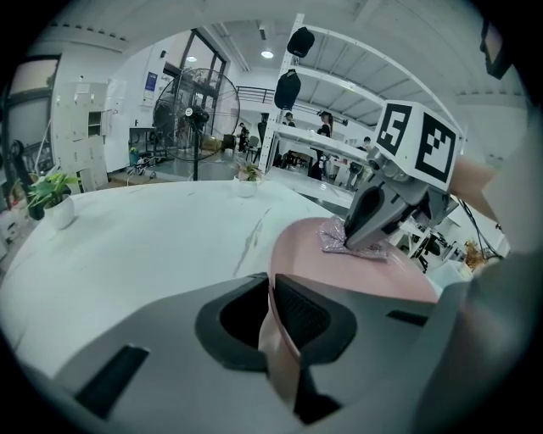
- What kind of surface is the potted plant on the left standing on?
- A white marble-look tabletop
- In terms of distance from the camera, by what margin does pixel <322, 221> exceed pixel <338, 263> in mm?
- 38 mm
- Along the viewing direction, how far away is the plate near <356, 272> in mm?
- 158 mm
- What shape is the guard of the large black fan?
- The fan's guard is round.
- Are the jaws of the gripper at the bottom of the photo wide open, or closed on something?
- They are closed on the edge of the pink plate.
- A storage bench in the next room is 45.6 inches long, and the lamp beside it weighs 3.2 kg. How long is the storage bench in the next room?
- 45.6 inches
- Estimate the distance from the camera to pixel <366, 187>. (in mm)
- 165 mm
